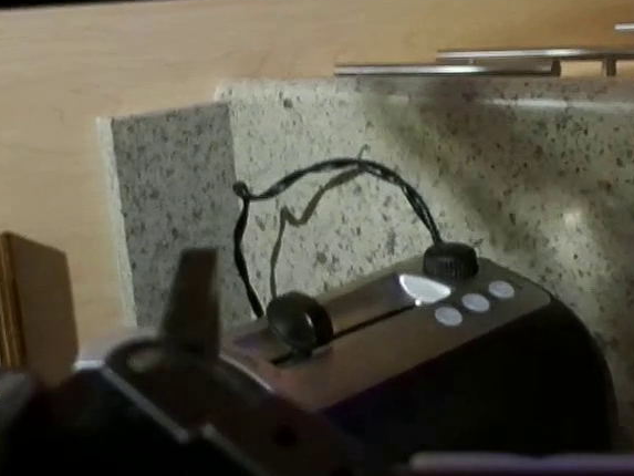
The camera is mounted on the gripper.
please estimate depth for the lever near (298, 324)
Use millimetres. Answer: 362 millimetres.
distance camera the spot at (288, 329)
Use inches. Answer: 14.3 inches.
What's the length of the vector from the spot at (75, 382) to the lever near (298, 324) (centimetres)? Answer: 24.5 centimetres.
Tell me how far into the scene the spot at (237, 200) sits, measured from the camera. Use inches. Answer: 24.4 inches.
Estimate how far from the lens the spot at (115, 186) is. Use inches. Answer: 22.9 inches.
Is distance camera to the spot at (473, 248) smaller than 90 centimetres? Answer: Yep.
